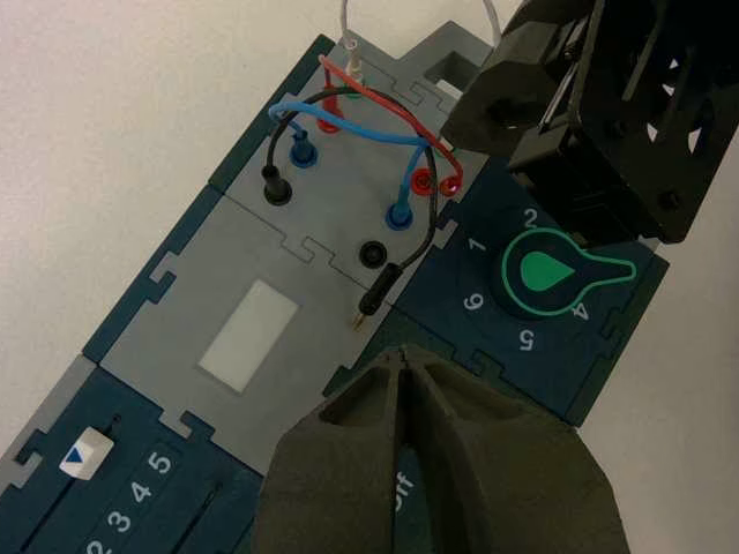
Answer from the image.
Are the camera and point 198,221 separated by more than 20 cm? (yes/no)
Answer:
yes
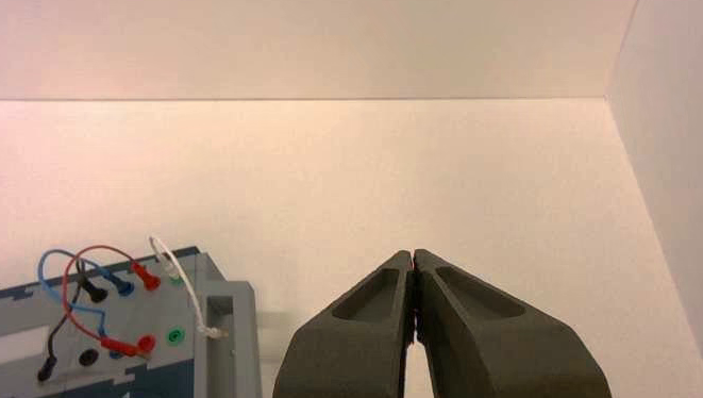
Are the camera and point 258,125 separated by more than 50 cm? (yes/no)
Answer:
yes
